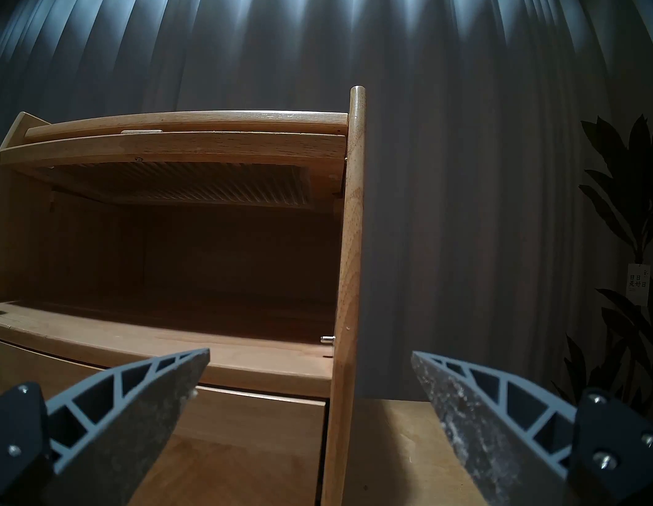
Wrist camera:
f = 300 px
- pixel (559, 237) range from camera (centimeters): 103.8
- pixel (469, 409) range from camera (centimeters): 7.2
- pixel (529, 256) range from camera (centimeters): 103.8
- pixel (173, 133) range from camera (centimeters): 23.6
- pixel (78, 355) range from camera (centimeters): 18.0
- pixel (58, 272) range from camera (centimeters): 34.5
